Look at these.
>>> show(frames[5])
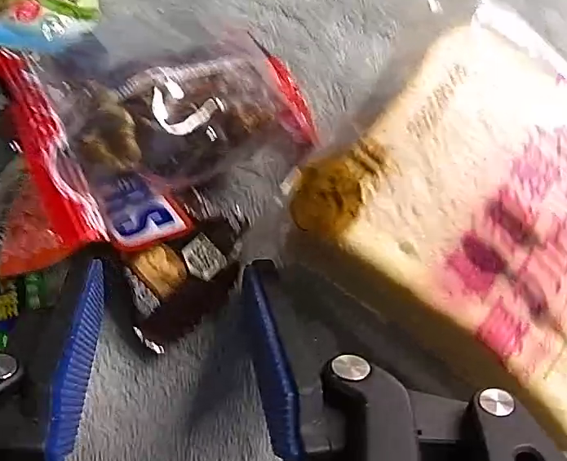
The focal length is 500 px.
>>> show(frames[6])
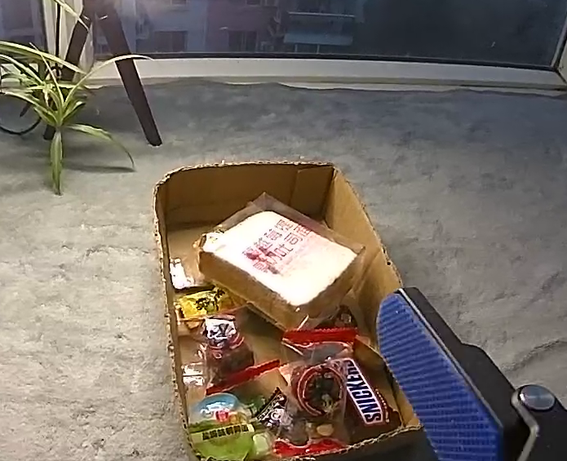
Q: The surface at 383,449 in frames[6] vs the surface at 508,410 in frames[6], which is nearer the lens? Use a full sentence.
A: Comparing the surface at 383,449 in frames[6] and the surface at 508,410 in frames[6], the smaller distance from the camera belongs to the surface at 508,410 in frames[6].
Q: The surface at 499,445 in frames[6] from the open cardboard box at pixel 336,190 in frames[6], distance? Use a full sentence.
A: Between the surface at 499,445 in frames[6] and the open cardboard box at pixel 336,190 in frames[6], the distance is 39.8 centimetres.
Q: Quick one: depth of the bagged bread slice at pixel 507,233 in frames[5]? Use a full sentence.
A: Seen from the camera, the bagged bread slice at pixel 507,233 in frames[5] lies at a depth of 10.8 centimetres.
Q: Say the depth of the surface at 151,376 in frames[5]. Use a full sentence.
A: The z-distance from the camera to the surface at 151,376 in frames[5] is 12.5 centimetres.
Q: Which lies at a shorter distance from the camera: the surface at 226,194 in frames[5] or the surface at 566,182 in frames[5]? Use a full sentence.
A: Of the surface at 226,194 in frames[5] and the surface at 566,182 in frames[5], nearest the camera position is the surface at 566,182 in frames[5].
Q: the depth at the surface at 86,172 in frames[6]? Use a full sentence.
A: From the look of it, the surface at 86,172 in frames[6] is 49.8 centimetres from the camera.
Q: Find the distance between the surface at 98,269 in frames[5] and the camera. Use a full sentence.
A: Relative to the camera, the surface at 98,269 in frames[5] sits at a depth of 11.3 centimetres.
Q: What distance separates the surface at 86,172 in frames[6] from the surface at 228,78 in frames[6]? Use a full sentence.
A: The distance from the surface at 86,172 in frames[6] to the surface at 228,78 in frames[6] is 26.3 centimetres.
